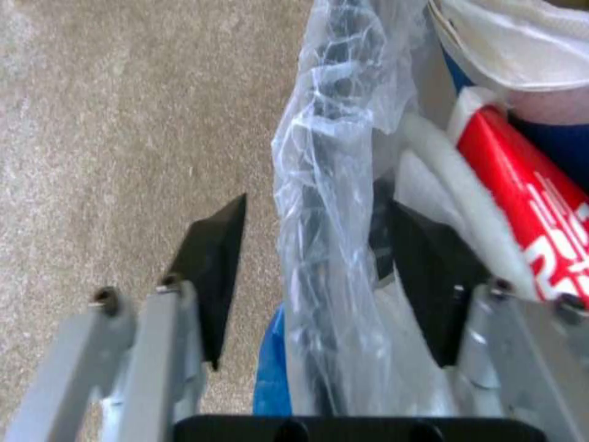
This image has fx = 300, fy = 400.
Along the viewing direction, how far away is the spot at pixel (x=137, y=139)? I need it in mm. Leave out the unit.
360
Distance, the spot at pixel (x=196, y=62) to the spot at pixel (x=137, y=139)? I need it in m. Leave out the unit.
0.102
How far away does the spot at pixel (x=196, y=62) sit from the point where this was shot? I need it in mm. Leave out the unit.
374
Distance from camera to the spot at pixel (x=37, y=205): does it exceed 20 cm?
Yep.
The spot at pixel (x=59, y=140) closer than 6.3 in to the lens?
Nope.
